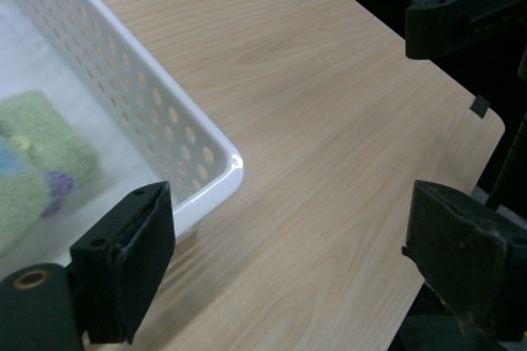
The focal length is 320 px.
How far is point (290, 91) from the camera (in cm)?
31.7
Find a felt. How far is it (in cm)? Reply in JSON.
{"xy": [2, 186], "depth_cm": 14.6}
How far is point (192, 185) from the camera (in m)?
0.190
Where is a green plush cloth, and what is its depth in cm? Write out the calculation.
Position in the image: (32, 123)
Endpoints: (9, 99), (83, 181)
Size in pixels = √((83 − 9)² + (181 − 99)²) = 110 px
Real size ≈ 6.0 cm
Distance from the camera = focal length × real size / size in pixels = 320 × 6.0 / 110 = 17.5 cm
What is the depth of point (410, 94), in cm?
38.2
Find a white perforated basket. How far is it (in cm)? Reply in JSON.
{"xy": [53, 47], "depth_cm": 25.0}
